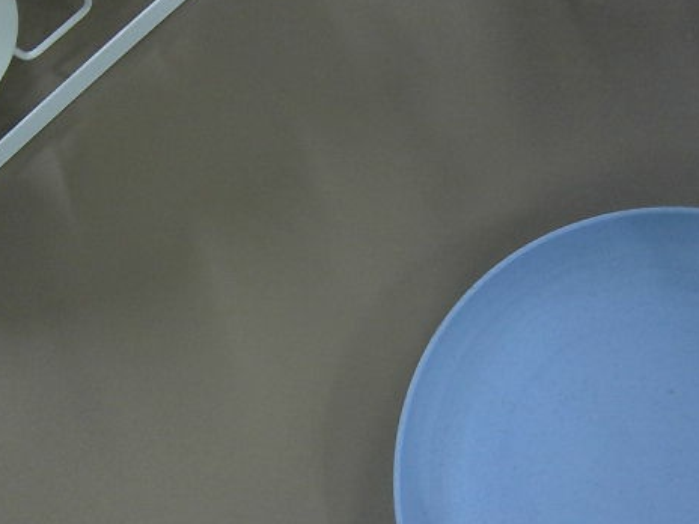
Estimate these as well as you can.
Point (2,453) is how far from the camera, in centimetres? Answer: 31.5 centimetres
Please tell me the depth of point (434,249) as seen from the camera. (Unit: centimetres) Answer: 32.2 centimetres
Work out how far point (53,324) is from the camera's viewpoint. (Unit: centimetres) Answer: 32.4 centimetres
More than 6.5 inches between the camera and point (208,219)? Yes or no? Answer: yes
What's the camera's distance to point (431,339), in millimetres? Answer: 285 millimetres
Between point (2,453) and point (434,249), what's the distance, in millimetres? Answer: 220 millimetres
